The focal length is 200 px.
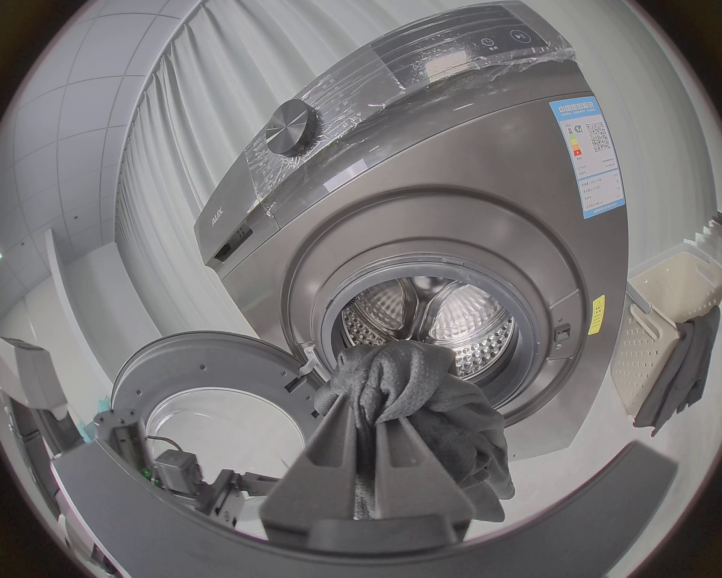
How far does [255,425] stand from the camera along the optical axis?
272 mm

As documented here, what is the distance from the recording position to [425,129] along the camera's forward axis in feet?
0.436

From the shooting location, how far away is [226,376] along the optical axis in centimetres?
25.3

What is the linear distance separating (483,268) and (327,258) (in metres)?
0.179

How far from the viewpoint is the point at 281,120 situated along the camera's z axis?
15.4 centimetres

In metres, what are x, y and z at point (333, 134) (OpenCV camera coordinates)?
(-0.026, -0.143, 0.152)

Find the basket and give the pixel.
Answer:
(677,290)

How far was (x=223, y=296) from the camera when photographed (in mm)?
1197

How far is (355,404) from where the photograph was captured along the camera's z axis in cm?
7.0

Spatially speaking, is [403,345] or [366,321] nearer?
[403,345]

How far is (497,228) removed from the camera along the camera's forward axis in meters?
0.160

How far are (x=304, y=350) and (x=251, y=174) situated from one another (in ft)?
0.978

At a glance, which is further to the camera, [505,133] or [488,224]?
[488,224]

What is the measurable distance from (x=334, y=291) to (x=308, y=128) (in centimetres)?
18.8

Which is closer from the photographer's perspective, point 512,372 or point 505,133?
point 505,133

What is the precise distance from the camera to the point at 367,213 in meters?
0.196

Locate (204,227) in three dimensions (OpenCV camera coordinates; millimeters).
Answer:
(-278, -108, 281)

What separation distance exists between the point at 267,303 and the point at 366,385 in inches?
11.24
